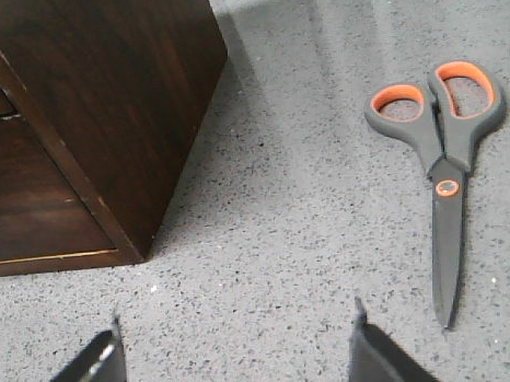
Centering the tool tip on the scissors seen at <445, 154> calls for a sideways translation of 0.119 metres to the right.
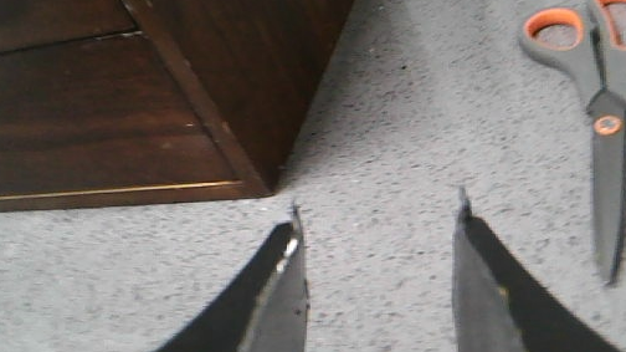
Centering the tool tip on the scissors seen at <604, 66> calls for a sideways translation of 0.123 metres to the right.
